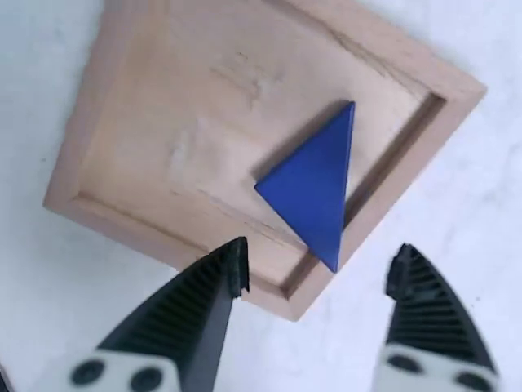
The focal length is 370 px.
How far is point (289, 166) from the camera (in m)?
0.139
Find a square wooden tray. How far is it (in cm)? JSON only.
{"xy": [115, 122], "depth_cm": 13.6}
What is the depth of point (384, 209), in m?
0.151
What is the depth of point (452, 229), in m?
0.158
